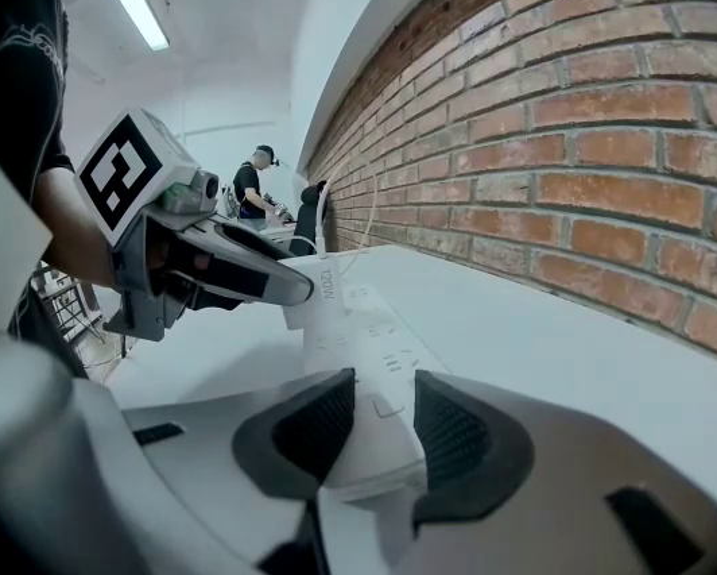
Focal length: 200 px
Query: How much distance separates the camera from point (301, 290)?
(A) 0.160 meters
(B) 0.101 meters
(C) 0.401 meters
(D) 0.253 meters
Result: (A)
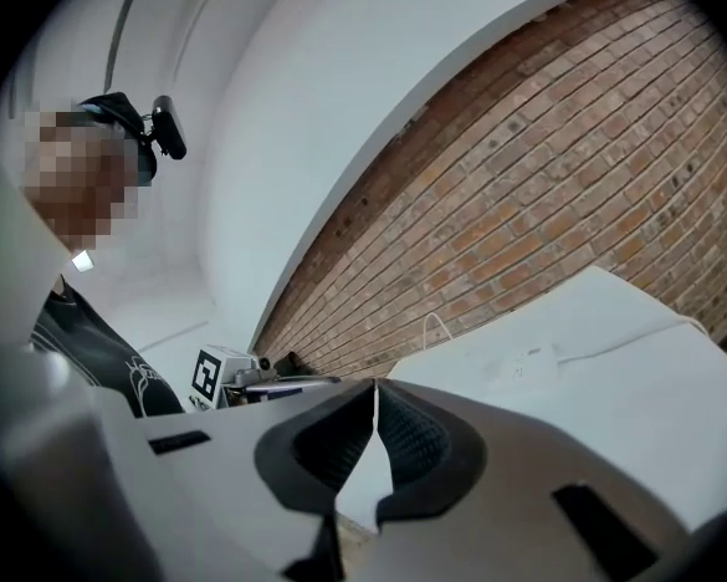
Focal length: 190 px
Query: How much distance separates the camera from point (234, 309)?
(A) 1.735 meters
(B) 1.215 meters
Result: (A)
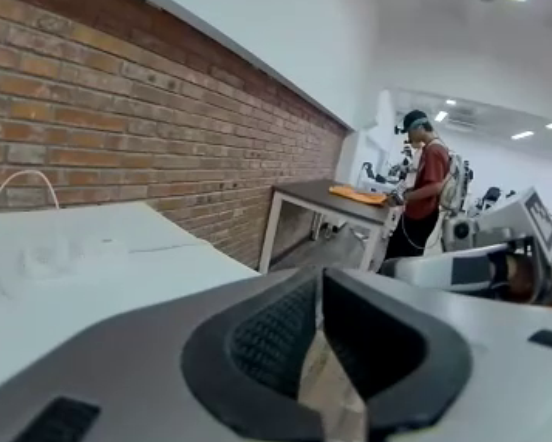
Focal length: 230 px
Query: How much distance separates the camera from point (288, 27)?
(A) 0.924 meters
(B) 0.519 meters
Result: (A)
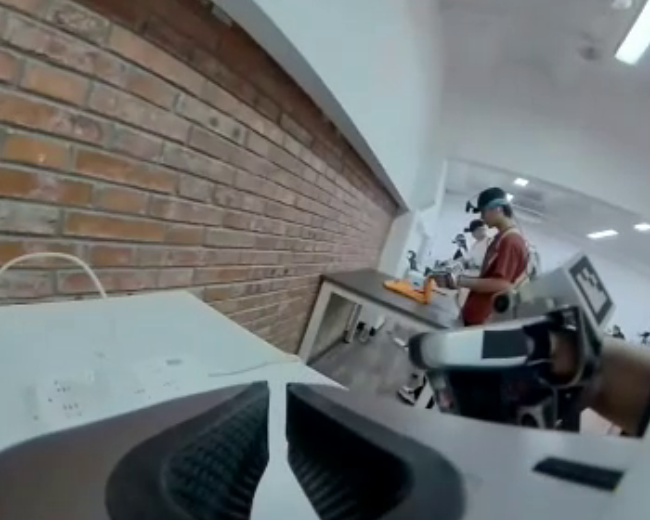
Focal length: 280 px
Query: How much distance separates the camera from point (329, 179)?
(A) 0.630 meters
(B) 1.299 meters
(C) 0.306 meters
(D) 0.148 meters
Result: (B)
